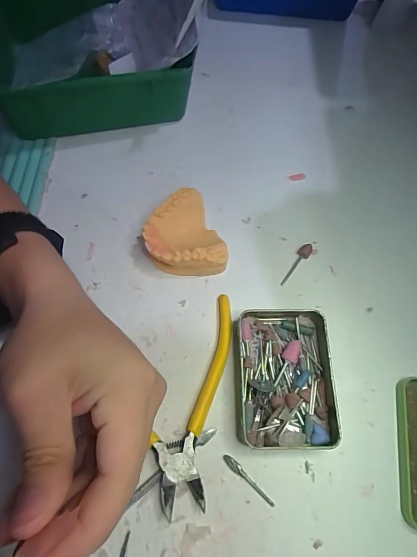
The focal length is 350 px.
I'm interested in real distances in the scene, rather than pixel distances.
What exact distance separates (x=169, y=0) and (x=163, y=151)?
0.125m

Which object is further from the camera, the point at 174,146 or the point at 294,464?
the point at 174,146

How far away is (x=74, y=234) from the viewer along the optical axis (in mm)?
306

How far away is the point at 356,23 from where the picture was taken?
0.433 metres

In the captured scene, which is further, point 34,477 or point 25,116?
point 25,116

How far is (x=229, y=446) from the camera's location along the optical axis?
0.249 meters

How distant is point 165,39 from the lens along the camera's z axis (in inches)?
12.34

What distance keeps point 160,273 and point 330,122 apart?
0.792 feet

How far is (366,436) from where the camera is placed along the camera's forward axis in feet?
0.836

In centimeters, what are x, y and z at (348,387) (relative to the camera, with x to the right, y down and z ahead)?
(10.7, 8.3, 26.7)

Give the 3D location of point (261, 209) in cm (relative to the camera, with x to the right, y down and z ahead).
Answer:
(4.9, -6.3, 32.1)

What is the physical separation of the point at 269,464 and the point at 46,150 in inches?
13.01

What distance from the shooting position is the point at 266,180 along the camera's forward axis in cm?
33.4

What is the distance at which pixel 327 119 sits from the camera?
14.51 inches

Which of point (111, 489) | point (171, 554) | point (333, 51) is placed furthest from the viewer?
point (333, 51)

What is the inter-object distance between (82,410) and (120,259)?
159 millimetres

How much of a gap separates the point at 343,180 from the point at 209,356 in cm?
21.6

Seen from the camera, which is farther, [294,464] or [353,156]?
[353,156]

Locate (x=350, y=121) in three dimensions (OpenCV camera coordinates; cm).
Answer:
(15.0, -16.5, 37.0)

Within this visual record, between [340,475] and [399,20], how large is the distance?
0.497 meters

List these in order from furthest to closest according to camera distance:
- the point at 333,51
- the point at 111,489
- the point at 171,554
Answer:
the point at 333,51
the point at 171,554
the point at 111,489

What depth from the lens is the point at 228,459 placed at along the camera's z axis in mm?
243

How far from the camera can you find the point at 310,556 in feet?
0.747
